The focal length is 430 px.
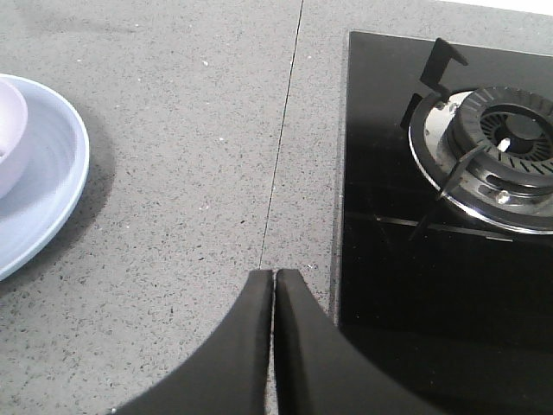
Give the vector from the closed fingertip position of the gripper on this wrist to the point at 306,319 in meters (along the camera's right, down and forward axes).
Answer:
(0.006, -0.005, -0.032)

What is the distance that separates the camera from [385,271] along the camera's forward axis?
1.075ft

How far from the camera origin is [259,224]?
35.3 centimetres

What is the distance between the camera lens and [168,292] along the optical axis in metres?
0.313

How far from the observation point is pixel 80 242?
33.1 cm

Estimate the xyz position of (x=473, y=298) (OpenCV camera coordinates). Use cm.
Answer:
(14.5, 7.6, 31.9)

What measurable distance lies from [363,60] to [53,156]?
0.333 metres

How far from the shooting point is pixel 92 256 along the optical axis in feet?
1.065

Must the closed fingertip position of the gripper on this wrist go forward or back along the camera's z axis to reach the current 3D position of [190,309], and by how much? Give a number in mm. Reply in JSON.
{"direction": "forward", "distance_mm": 186}

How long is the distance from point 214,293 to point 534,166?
0.279 meters

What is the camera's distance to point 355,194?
37.2 cm

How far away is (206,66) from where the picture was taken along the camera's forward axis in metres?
0.470

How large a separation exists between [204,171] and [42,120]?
147mm

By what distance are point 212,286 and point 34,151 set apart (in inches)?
7.83

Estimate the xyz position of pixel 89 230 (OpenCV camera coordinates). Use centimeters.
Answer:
(-14.8, 2.7, 33.8)

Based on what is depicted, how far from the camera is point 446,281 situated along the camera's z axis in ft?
1.070

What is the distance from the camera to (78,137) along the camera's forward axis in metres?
0.358

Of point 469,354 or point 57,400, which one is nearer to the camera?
point 57,400

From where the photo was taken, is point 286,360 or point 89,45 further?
point 89,45

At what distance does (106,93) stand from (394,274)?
32.5 cm

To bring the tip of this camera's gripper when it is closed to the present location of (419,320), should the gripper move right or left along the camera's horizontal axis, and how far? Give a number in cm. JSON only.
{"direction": "right", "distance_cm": 10.1}

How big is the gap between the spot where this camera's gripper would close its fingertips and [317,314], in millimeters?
30

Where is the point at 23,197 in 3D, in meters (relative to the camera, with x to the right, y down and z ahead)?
(-0.202, 0.001, 0.343)

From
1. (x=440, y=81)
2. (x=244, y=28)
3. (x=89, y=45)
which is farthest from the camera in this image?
(x=244, y=28)

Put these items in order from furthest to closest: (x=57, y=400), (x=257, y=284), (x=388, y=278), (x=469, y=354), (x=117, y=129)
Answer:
(x=117, y=129), (x=388, y=278), (x=469, y=354), (x=57, y=400), (x=257, y=284)

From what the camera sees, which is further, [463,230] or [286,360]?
[463,230]

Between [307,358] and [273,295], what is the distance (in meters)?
0.027
